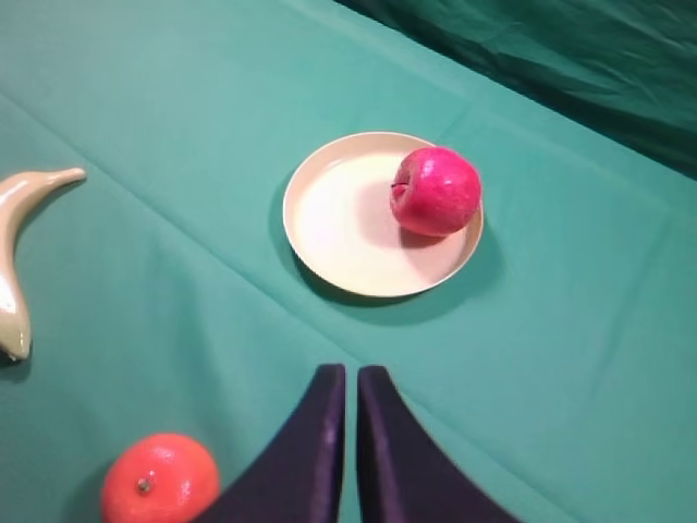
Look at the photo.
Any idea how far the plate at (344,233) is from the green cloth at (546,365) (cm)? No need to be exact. 21 centimetres
